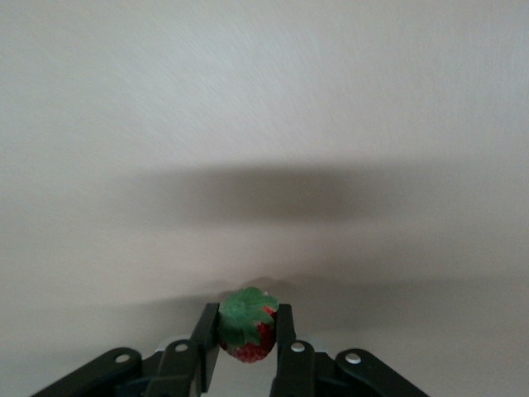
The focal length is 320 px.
the strawberry at x=246, y=324 physical width:
1.0 in.
range to the strawberry at x=246, y=324:
5.4 in.
